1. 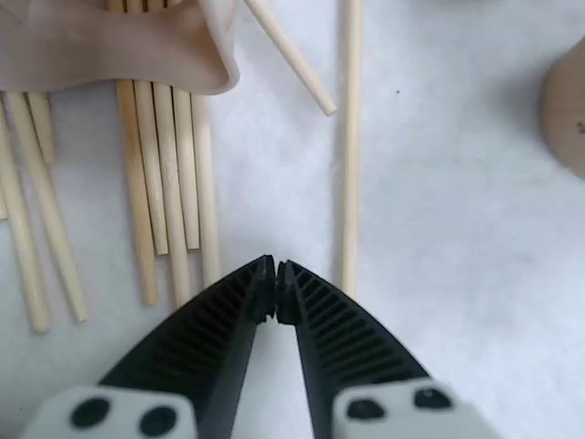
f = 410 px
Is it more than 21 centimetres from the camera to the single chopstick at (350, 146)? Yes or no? no
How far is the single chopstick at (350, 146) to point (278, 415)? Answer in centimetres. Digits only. 9.2
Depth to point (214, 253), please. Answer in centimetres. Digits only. 13.8
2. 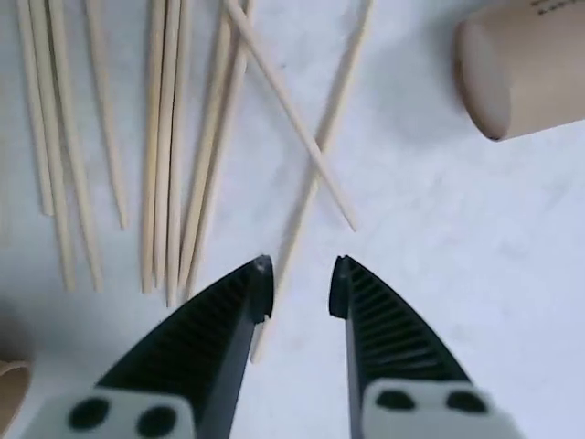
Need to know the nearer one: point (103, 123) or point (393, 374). point (393, 374)
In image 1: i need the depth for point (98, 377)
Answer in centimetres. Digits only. 13.5
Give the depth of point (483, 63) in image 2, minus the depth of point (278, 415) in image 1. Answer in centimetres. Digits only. 3.5
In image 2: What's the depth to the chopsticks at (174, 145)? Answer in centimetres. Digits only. 19.6
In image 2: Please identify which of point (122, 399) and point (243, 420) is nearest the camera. point (122, 399)
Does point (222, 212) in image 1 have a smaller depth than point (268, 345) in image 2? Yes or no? yes
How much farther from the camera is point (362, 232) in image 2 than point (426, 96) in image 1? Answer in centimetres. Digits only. 7.1
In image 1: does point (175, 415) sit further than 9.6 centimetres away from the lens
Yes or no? no
